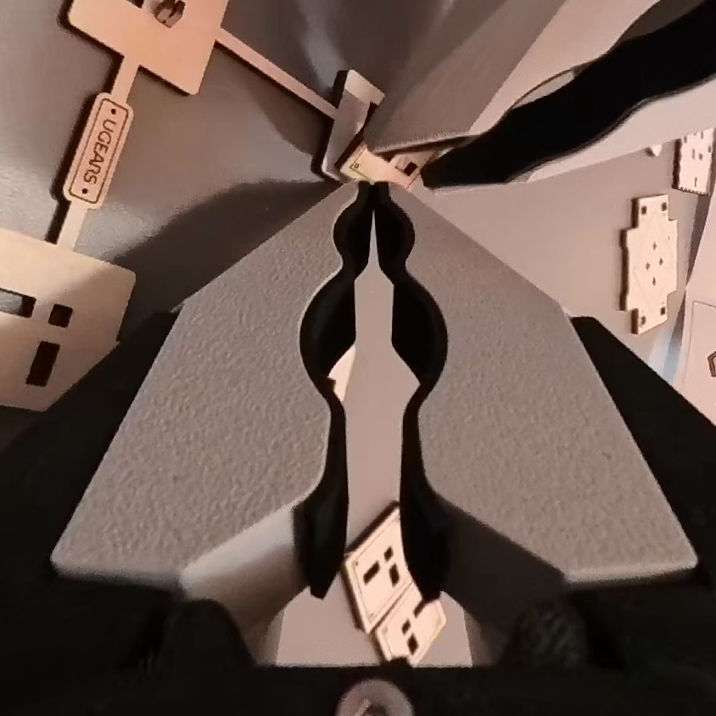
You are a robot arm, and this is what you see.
How far is point column 676, row 328 from where the picture was taken? Reply in plain English.
It's 32.5 cm away.
For the log: distance between point column 676, row 328 and point column 575, row 481? Reply in plain English.
Around 28.4 cm.
How far back from the lens is point column 229, row 159? Reply in plain English.
I'd say 13.1 cm.
Depth reading at point column 534, row 446? Reply in plain English.
7.8 cm.
How far back from the lens is point column 286, row 312? Reply in plain English.
It's 9.6 cm away.
Give the depth of point column 8, row 398 relative to the camera. Reply in plain English.
About 10.9 cm.
Please determine how far apart point column 73, row 481 and point column 286, row 312 are. Reply in plain English.
Roughly 3.4 cm.
For this image, determine the depth of point column 73, row 481. Reply in plain English.
It's 7.5 cm away.
